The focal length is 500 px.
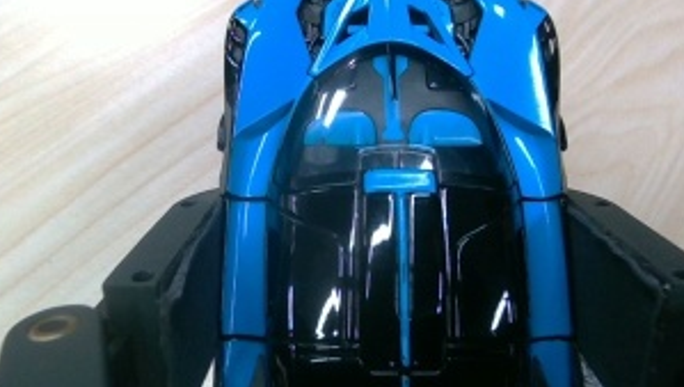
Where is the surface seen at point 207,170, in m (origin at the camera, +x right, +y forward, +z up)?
(-0.050, 0.186, 0.009)

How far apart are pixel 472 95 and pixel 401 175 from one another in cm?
2.0

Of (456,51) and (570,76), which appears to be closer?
(456,51)

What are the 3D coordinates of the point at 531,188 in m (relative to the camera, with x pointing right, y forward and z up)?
(0.032, 0.083, 0.001)

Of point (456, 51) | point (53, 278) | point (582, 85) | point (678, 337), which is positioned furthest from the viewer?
point (582, 85)

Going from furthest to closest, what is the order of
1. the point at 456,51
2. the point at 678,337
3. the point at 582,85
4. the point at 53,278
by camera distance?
1. the point at 582,85
2. the point at 53,278
3. the point at 456,51
4. the point at 678,337

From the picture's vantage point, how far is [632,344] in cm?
6.9

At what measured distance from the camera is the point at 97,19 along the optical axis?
20.8 centimetres

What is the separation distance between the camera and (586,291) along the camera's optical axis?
0.080 m

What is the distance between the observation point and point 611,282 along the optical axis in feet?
0.240

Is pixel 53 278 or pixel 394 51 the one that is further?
pixel 53 278

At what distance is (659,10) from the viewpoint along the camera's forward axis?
0.788 ft

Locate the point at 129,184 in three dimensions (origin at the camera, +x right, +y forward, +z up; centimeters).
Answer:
(-7.8, 18.1, 0.3)

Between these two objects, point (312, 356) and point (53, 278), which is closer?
point (312, 356)

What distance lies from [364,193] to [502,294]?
0.090ft

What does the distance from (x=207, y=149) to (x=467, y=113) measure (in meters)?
0.127

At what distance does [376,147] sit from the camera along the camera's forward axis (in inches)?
3.24

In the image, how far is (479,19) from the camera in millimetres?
92

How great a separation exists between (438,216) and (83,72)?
17.5 centimetres

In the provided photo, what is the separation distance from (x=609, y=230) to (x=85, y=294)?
0.513ft

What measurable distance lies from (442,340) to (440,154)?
3.0 centimetres

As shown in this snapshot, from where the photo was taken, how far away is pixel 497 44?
3.52 inches

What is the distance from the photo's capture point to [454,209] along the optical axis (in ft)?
0.263
